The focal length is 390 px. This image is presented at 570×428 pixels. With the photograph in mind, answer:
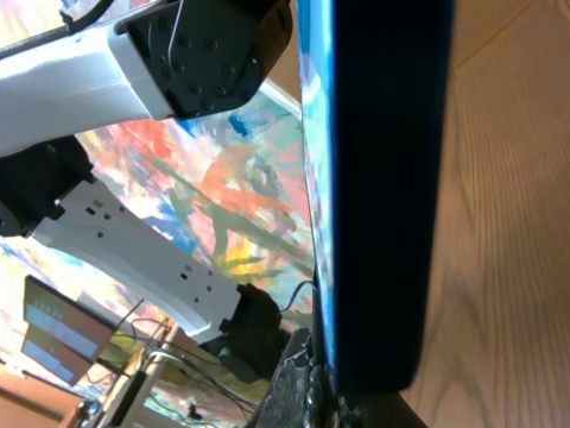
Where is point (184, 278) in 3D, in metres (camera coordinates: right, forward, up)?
(-0.101, 0.401, -0.066)

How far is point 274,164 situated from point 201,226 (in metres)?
0.396

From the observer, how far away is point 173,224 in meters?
1.310

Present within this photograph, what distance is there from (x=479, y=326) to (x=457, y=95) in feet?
1.479

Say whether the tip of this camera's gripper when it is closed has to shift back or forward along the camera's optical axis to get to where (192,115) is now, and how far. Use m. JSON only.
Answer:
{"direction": "forward", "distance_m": 0.116}

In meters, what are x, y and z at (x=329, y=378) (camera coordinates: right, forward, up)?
(0.008, 0.065, -0.028)

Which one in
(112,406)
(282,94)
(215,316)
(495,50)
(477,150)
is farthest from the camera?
(112,406)

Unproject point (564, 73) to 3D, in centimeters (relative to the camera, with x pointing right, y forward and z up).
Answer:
(33.2, 42.6, 16.7)

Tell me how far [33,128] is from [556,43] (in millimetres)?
588

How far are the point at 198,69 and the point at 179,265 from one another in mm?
249

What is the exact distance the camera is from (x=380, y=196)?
0.142 feet

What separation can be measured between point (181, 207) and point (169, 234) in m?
0.166

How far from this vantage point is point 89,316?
1600 millimetres

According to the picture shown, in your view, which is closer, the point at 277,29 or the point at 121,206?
the point at 277,29

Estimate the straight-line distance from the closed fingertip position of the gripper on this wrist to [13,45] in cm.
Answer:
26.6

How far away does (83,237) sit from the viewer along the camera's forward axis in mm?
349

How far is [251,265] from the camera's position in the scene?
1.348m

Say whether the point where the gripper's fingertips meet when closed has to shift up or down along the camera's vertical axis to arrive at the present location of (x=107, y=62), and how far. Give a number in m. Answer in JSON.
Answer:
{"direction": "up", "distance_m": 0.114}

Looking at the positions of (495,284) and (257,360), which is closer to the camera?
(495,284)

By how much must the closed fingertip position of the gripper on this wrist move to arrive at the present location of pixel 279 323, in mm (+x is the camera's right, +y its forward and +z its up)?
(-13, 365, -96)

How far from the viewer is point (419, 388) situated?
0.352m

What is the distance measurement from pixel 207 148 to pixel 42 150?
0.720 meters

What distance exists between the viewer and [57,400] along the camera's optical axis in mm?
2902

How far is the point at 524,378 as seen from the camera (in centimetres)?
27.0

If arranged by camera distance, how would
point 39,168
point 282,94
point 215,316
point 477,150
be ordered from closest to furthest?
point 39,168
point 215,316
point 477,150
point 282,94

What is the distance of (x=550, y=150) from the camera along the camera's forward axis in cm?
37.6

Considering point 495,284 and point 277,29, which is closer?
point 277,29
